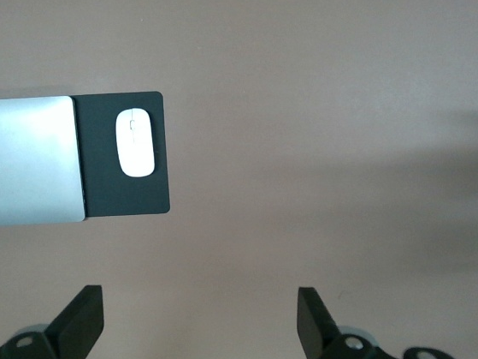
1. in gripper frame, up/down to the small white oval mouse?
up: 11.5 cm
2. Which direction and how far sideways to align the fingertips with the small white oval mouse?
left: 13.4 cm
